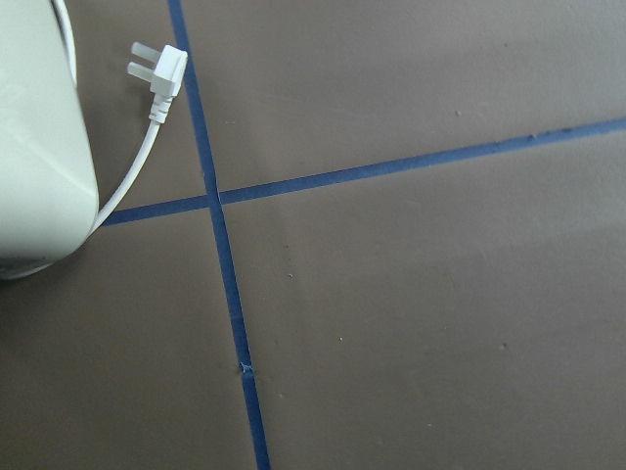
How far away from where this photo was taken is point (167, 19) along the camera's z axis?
1.191 feet

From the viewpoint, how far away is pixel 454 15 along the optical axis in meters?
0.385

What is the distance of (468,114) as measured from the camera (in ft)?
1.257

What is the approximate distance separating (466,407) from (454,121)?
0.237m

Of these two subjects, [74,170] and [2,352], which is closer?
[74,170]

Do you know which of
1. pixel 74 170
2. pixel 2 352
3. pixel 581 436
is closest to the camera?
pixel 74 170

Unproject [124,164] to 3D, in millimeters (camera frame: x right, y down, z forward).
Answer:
(-148, -57, 356)

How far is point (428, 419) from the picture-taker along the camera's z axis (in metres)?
0.369

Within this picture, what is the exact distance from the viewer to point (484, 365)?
0.375 meters

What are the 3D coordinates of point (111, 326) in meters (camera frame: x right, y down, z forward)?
(-0.155, 0.069, 0.351)

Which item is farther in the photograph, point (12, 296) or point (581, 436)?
point (581, 436)

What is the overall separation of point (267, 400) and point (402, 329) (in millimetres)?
122

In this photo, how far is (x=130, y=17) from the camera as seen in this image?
360 millimetres

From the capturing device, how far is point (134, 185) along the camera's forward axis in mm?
357

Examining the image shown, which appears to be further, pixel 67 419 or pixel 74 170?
pixel 67 419

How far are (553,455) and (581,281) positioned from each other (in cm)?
14.7

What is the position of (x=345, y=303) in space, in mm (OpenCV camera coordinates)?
(26, 53, 368)

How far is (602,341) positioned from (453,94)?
0.244 metres

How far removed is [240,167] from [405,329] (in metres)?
0.187

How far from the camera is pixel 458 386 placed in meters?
0.373

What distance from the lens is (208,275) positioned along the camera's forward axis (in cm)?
35.9

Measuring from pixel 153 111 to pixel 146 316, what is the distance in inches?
6.23

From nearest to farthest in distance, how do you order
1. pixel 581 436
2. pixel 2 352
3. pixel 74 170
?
pixel 74 170, pixel 2 352, pixel 581 436
